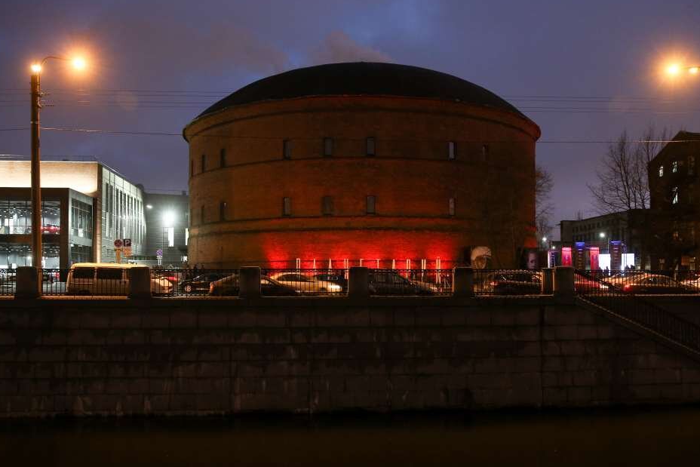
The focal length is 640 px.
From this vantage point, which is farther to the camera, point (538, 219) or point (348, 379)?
point (538, 219)

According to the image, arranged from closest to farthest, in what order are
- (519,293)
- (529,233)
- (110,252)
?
1. (519,293)
2. (529,233)
3. (110,252)

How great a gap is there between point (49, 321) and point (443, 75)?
35655 mm

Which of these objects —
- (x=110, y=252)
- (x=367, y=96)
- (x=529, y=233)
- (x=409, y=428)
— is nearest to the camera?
(x=409, y=428)

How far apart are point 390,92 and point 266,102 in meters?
8.17

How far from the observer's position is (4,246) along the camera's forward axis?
5559 cm

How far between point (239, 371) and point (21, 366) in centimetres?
563

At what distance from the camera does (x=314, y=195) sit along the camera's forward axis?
4193cm

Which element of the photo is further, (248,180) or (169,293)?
(248,180)

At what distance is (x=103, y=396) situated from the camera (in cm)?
1700

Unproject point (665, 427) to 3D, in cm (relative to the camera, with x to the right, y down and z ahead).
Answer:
(810, 498, 1633)

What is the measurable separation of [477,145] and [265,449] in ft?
108

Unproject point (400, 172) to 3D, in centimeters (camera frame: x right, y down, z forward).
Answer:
(333, -399, 4186)

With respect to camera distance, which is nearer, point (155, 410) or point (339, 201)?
point (155, 410)

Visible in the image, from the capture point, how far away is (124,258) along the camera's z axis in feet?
237

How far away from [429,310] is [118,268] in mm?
10320

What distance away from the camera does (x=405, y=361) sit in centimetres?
1731

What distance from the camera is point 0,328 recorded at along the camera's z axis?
17040 mm

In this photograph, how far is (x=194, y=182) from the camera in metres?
49.7

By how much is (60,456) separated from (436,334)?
9.56m

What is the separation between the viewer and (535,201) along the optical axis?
169 ft

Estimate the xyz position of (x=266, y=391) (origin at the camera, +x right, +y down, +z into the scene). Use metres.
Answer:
(-2.21, 4.18, 17.13)

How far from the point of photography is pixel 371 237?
41573 millimetres
